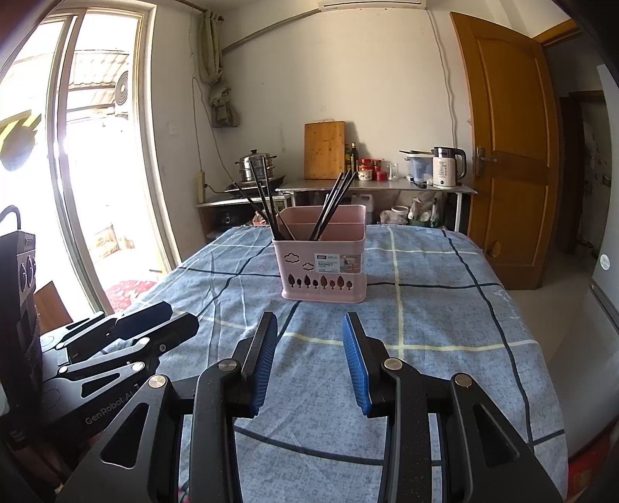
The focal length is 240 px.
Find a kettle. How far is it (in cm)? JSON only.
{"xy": [445, 175], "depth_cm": 109.7}
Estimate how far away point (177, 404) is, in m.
0.064
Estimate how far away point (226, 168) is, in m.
1.850
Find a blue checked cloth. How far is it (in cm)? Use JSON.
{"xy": [437, 304], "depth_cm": 34.2}
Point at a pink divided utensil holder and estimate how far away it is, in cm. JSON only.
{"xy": [325, 269], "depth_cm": 37.7}
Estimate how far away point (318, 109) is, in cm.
153.3
